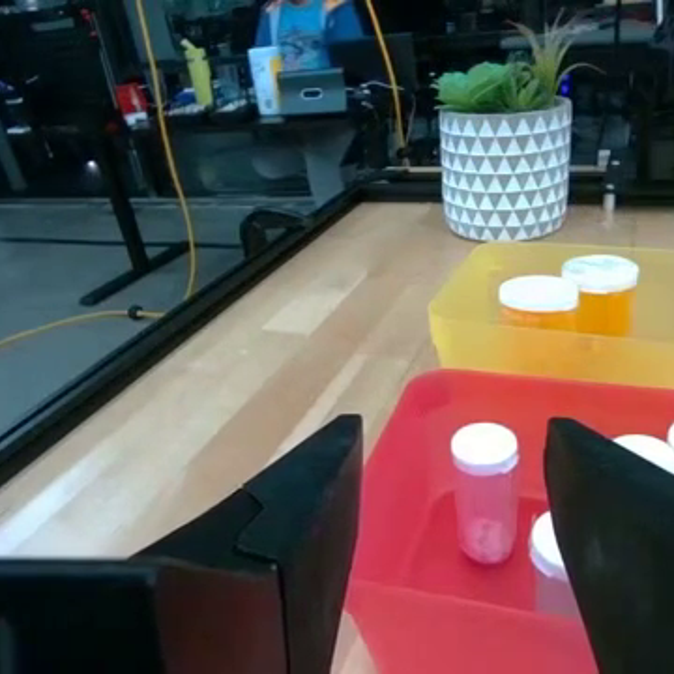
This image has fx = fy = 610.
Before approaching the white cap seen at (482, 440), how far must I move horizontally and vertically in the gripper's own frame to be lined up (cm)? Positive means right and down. [+2.2, +6.6]
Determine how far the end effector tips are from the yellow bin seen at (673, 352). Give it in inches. 8.7
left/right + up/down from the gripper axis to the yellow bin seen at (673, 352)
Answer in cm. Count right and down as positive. [+12.1, +4.9]
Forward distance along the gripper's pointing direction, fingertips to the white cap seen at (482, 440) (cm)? 12.2
